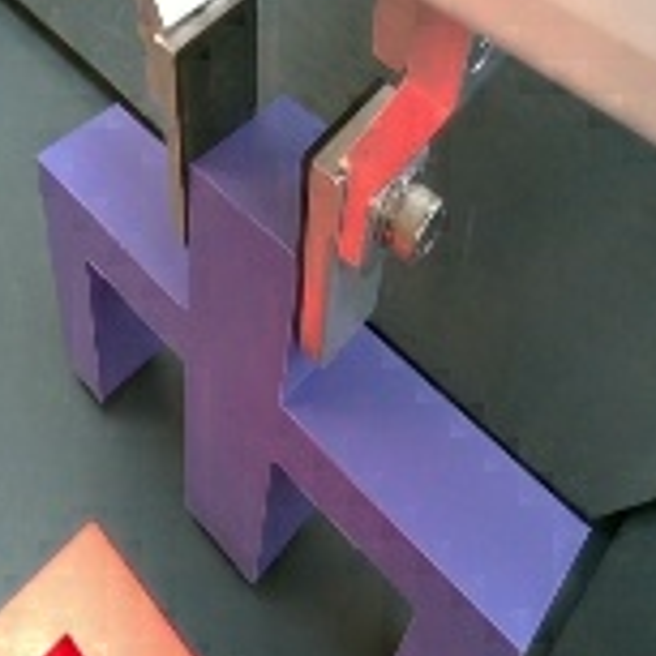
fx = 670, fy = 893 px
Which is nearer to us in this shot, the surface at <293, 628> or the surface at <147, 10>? Between the surface at <293, 628> and the surface at <147, 10>, the one that comes first in depth is the surface at <147, 10>.
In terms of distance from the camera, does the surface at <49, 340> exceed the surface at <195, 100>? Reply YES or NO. YES
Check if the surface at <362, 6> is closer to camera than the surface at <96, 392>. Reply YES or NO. NO
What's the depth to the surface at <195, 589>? The camera is separated from the surface at <195, 589> by 203 mm.
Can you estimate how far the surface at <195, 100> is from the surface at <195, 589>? Straight-line distance, the surface at <195, 589> to the surface at <195, 100>: 118 mm.
